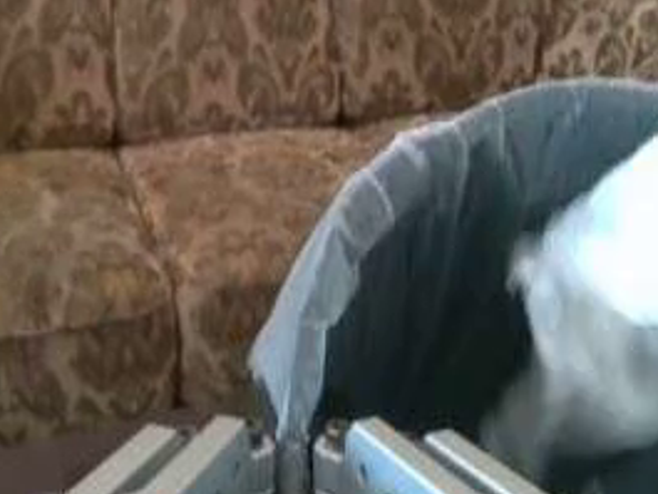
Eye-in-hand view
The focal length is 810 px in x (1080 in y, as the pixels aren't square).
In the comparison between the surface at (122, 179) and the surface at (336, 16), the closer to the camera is the surface at (122, 179).
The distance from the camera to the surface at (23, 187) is 4.7ft.
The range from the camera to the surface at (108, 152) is 5.5ft.
